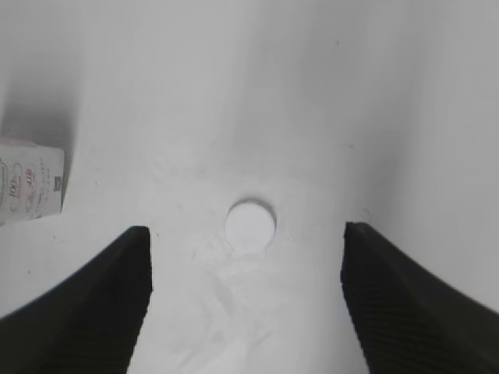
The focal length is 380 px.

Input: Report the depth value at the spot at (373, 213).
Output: The spot at (373, 213) has a depth from the camera of 11 inches.
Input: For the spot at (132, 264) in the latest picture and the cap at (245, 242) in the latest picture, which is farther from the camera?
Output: Given the spot at (132, 264) in the latest picture and the cap at (245, 242) in the latest picture, the farther one from the lens is the cap at (245, 242) in the latest picture.
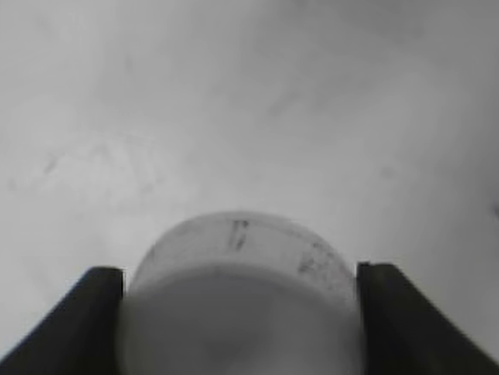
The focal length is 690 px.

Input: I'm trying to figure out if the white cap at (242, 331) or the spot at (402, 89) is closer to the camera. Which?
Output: In the depth comparison of the white cap at (242, 331) and the spot at (402, 89), the closer one is the white cap at (242, 331).
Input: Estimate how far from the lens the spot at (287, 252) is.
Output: The distance from the camera to the spot at (287, 252) is 4 inches.
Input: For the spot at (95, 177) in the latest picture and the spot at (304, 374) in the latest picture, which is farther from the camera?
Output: Depth comparison of the spot at (95, 177) in the latest picture and the spot at (304, 374) in the latest picture: the farther is the spot at (95, 177) in the latest picture.
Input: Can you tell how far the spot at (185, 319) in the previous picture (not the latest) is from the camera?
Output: Measured from the camera, the spot at (185, 319) in the previous picture (not the latest) is 12 inches away.
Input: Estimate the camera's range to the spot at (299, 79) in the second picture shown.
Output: The estimated depth of the spot at (299, 79) in the second picture shown from the camera is 7 inches.
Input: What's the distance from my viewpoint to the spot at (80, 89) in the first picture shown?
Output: The spot at (80, 89) in the first picture shown is at a depth of 12 inches.
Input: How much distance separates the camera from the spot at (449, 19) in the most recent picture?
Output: In camera coordinates, the spot at (449, 19) in the most recent picture has a depth of 7 inches.
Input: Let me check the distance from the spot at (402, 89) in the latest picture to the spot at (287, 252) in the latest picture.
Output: As the crow flies, the spot at (402, 89) in the latest picture to the spot at (287, 252) in the latest picture is 4 inches.
